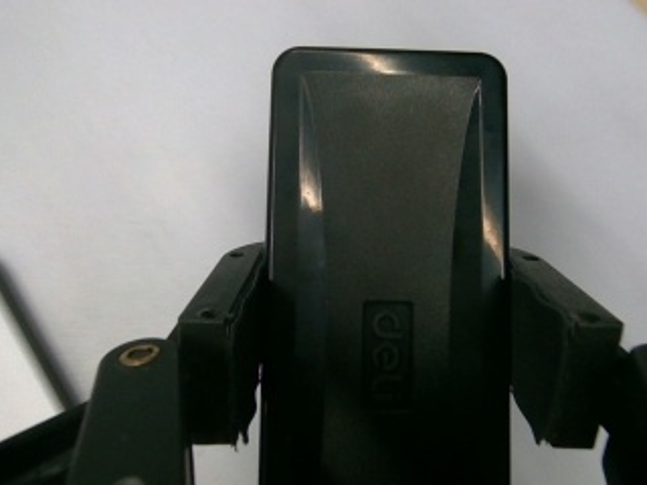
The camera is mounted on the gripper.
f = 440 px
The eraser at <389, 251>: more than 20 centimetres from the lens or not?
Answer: no
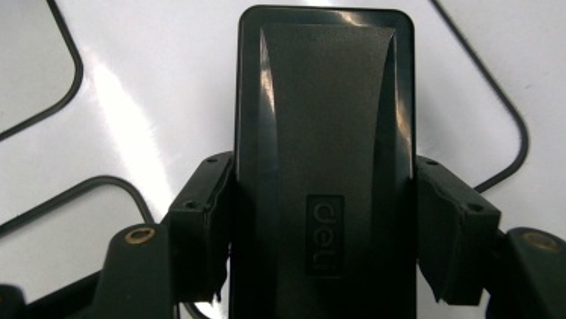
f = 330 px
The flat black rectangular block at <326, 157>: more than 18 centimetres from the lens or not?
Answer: no
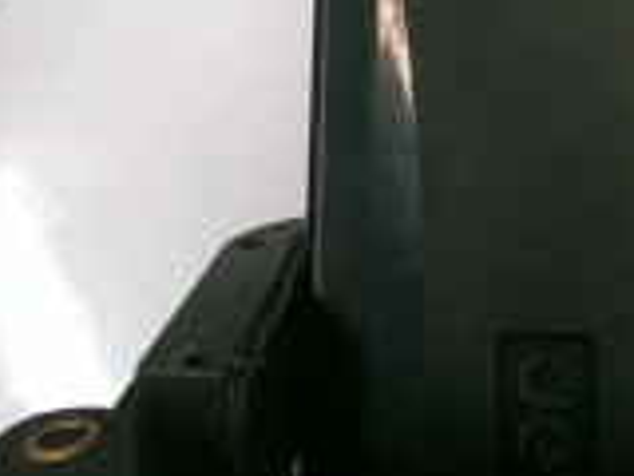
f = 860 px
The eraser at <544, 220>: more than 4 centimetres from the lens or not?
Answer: yes
